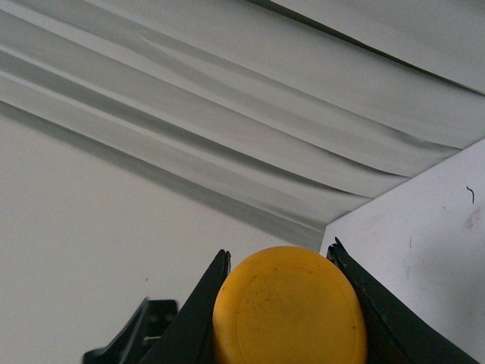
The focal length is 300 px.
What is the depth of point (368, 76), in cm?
38.0
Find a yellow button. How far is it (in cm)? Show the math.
Position in the image: (286, 307)
Edges: (214, 305), (359, 305)
Apparent size = 359 - 214 = 145 px
True size ≈ 3.5 cm
Distance from the camera = focal length · true size / apparent size = 300 · 3.5 / 145 = 7.2 cm
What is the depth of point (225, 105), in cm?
52.1
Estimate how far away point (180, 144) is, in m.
0.689
